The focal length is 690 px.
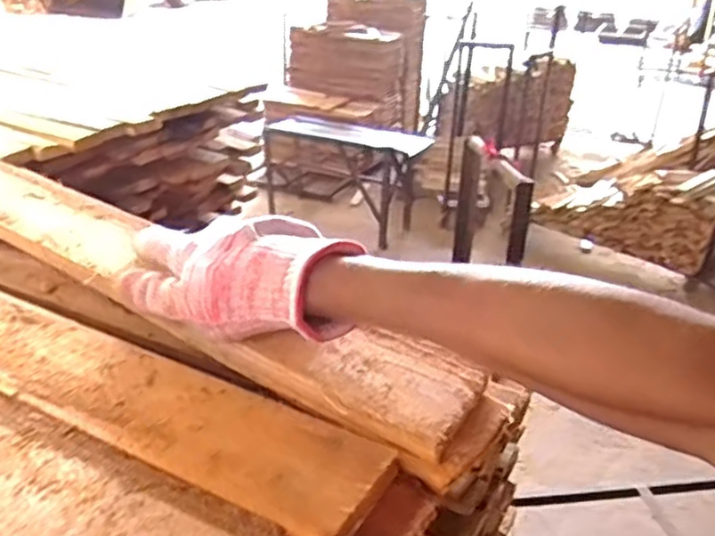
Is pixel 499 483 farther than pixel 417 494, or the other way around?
pixel 499 483

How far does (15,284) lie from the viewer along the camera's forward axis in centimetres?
50.1

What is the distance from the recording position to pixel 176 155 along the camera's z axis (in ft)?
3.05

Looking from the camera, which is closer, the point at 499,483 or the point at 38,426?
the point at 38,426

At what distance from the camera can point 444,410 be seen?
36.2cm

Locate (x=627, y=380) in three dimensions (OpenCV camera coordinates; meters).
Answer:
(0.122, 0.051, 0.314)

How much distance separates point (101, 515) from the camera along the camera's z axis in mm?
299

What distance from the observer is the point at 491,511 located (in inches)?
36.02

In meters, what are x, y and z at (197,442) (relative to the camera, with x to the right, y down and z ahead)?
(-0.079, 0.086, 0.343)

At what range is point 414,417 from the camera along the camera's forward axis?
357mm

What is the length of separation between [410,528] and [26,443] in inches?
7.42

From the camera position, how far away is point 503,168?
1803mm

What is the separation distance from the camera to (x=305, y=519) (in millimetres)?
305

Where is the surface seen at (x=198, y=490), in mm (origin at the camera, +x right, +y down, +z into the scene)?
(-73, 101, 316)

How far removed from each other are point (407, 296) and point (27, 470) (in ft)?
0.65

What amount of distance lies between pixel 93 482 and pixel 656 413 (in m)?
0.26

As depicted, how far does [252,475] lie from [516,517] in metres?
2.50

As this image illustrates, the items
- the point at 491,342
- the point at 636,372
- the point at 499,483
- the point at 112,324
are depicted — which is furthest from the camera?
the point at 499,483

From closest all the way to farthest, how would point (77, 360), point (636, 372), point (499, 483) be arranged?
1. point (636, 372)
2. point (77, 360)
3. point (499, 483)

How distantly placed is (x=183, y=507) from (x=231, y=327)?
0.376 ft

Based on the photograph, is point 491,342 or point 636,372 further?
point 491,342

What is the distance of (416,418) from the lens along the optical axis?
14.02 inches

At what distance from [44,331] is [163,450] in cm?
13.7
